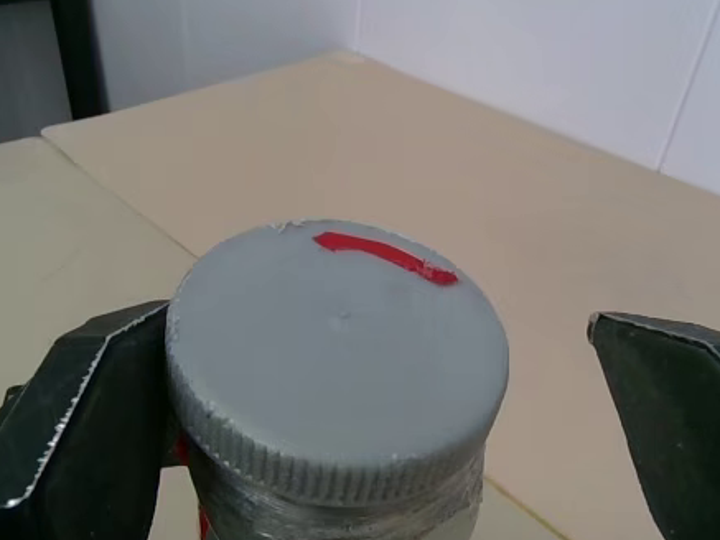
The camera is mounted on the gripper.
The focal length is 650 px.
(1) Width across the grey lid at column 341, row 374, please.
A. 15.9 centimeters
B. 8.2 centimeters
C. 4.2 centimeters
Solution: C
